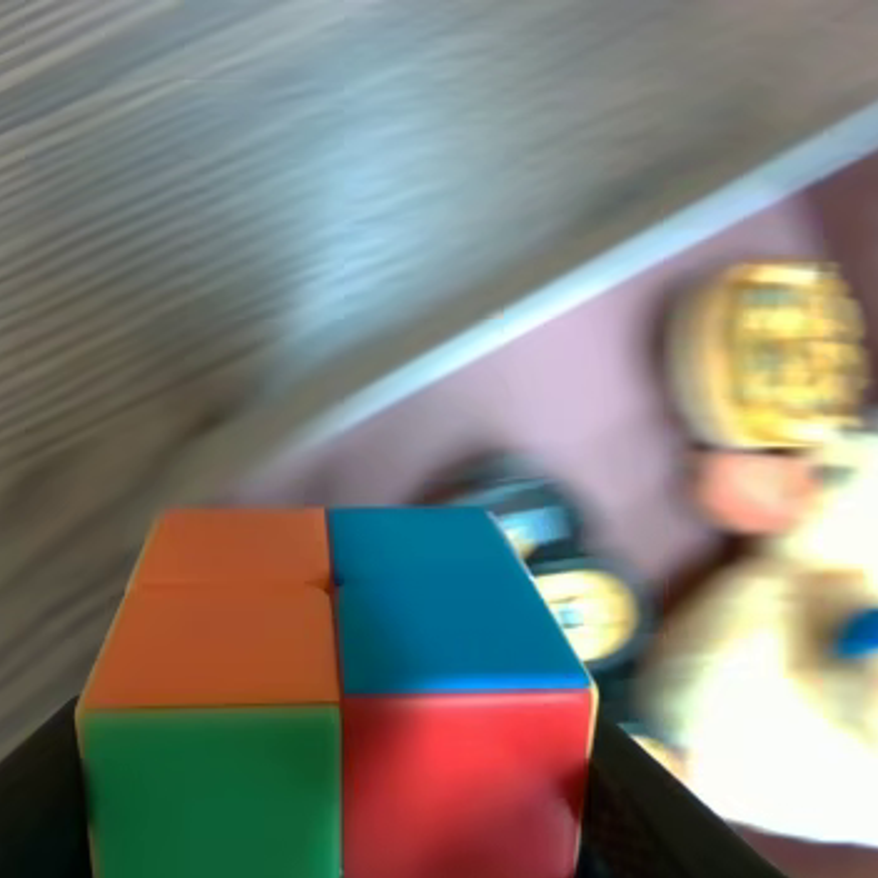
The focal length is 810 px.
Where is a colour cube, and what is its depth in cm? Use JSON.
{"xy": [335, 707], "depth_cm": 7.6}
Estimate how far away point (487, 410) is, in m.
0.239
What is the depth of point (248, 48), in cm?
21.7
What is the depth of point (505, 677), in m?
0.079
